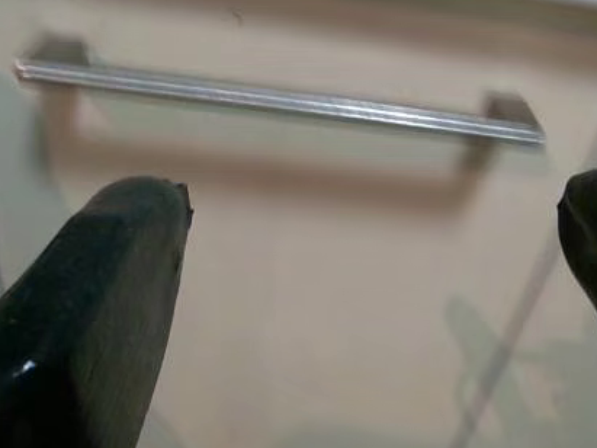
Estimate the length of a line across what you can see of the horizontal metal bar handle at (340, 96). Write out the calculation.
Physical size ≈ 22.5 cm
Opposite edges: (21, 56), (537, 122)
Apparent size = sqrt((537 - 21)^2 + (122 - 56)^2) = 520 px
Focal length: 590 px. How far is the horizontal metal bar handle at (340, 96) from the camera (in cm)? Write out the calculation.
Distance from the camera = focal length * physical size / apparent size = 590 * 22.5 / 520 = 25.5 cm
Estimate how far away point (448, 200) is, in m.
0.288
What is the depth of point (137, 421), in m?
0.077
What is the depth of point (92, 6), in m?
0.234
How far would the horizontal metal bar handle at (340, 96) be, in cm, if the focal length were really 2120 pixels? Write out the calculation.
Distance from the camera = focal length * physical size / apparent size = 2120 * 22.5 / 520 = 91.7 cm
